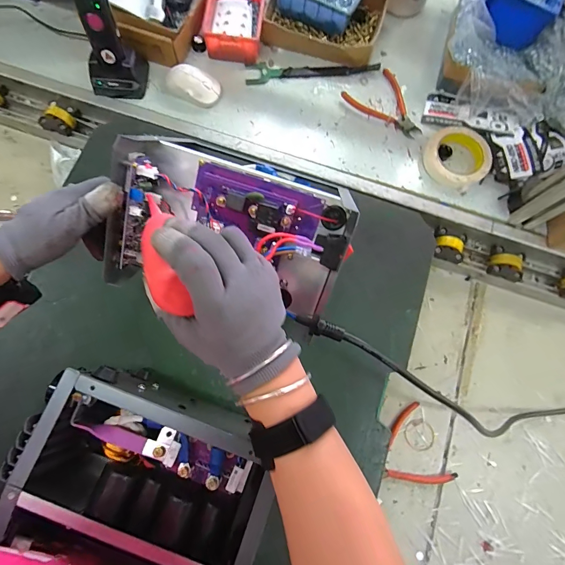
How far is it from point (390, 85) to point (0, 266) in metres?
0.661

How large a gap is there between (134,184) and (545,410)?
69.6 centimetres

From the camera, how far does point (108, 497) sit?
31.5 centimetres

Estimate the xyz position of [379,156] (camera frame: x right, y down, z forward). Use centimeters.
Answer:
(16.8, -21.9, 59.0)

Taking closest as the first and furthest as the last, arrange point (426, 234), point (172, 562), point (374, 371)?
point (172, 562) < point (374, 371) < point (426, 234)

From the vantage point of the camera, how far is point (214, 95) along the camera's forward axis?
22.93 inches

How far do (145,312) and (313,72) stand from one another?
52.4cm

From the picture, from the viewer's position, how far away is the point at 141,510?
32.2 centimetres

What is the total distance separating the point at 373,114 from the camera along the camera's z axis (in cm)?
60.4

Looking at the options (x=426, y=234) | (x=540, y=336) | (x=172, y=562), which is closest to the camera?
(x=172, y=562)

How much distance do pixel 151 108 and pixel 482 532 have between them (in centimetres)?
87.6

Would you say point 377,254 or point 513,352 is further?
point 513,352

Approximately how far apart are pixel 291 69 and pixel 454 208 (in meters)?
0.386

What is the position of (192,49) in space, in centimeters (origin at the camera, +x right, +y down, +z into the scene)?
(-16.8, -43.3, 63.3)

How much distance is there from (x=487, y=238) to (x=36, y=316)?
29.14 inches

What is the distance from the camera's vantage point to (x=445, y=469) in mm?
543

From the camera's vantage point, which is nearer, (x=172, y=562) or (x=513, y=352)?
(x=172, y=562)

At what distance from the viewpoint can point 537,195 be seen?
19.98 inches

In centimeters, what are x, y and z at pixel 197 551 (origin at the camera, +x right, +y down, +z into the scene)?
(-7.7, 24.3, 30.8)

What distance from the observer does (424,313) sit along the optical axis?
1.978ft

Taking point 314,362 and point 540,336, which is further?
point 540,336

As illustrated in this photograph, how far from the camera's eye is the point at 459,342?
59.4 cm

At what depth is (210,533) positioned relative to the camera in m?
0.319
